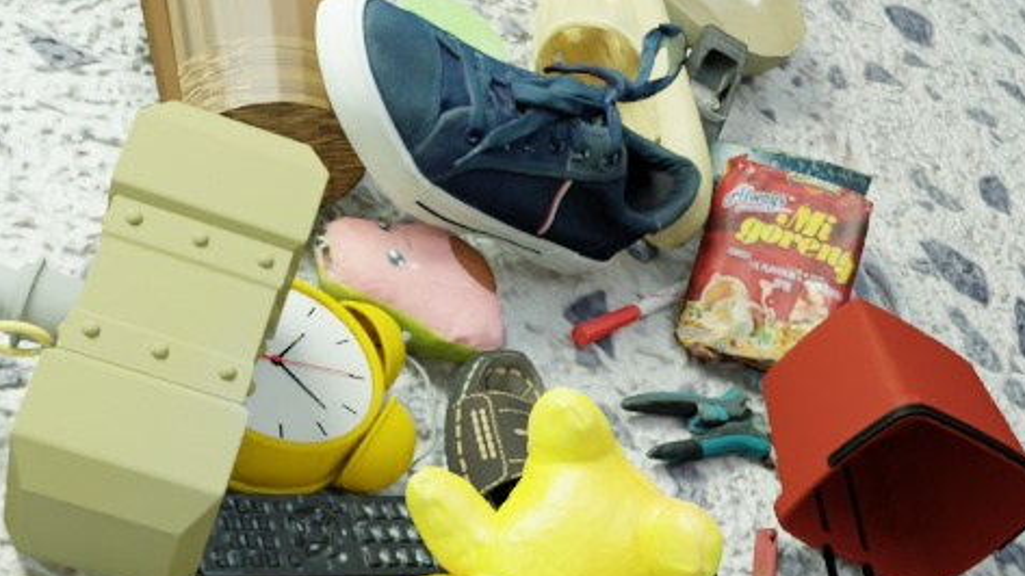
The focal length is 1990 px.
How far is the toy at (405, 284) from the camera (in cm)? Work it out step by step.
Opposite edges: (330, 220), (503, 345)
Actual span across the line of sight ≈ 11.3 cm
Span in the image = √((503 - 330)² + (345 - 220)²) = 213 px
Distance = focal length × actual span / span in the image = 1990 × 11.3 / 213 = 105.6 cm
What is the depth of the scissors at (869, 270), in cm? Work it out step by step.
Opposite edges: (796, 155), (901, 315)
Actual span across the line of sight ≈ 13.3 cm
Span in the image = √((901 - 796)² + (315 - 155)²) = 191 px
Distance = focal length × actual span / span in the image = 1990 × 13.3 / 191 = 138.6 cm
